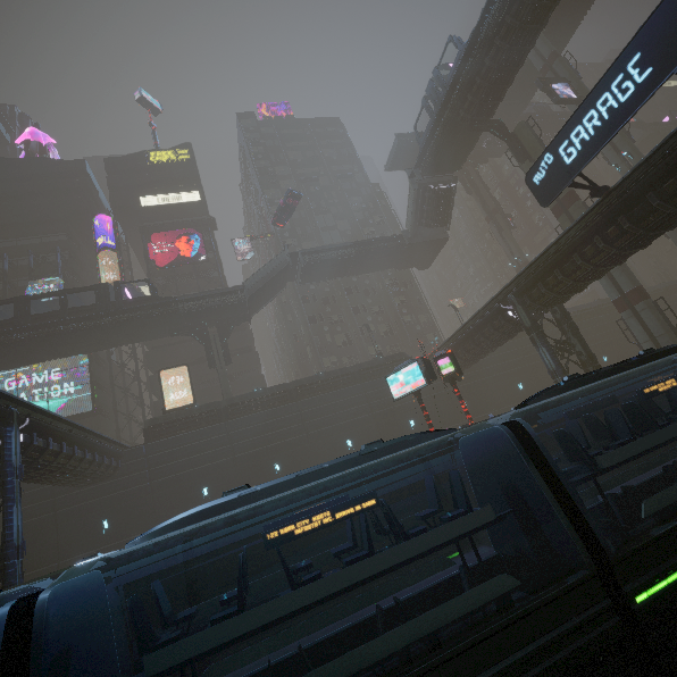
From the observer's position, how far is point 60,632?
503cm

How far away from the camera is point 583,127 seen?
14472 mm

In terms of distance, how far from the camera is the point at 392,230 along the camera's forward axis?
56238 mm

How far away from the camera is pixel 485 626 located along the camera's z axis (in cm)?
538

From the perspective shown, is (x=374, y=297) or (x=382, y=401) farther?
(x=374, y=297)

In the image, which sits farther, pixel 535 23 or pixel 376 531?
pixel 535 23

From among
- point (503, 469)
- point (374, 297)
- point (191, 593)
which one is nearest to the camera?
point (503, 469)

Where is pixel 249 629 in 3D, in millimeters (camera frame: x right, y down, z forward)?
(-1235, 4035, 5010)

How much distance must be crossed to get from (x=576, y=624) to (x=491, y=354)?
109ft

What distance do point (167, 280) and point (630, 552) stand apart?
164 feet

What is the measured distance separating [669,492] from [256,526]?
25.6 metres

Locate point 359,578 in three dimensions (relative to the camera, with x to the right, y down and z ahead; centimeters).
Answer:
(32, 366, 549)

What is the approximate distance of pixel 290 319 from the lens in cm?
5009

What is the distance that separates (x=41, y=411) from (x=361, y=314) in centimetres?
3523

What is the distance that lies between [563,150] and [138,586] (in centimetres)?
3445

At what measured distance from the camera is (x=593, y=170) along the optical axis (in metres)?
72.4

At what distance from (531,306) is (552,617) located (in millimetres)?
19989

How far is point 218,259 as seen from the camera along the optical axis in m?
48.9

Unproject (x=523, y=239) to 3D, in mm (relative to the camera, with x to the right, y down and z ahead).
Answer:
(35039, -18876, 68852)

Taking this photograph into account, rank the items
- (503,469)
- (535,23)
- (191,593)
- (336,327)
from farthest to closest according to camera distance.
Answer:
1. (336,327)
2. (535,23)
3. (191,593)
4. (503,469)

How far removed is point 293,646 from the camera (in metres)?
10.1

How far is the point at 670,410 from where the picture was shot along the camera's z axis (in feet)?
31.8

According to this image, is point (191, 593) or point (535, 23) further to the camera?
point (535, 23)
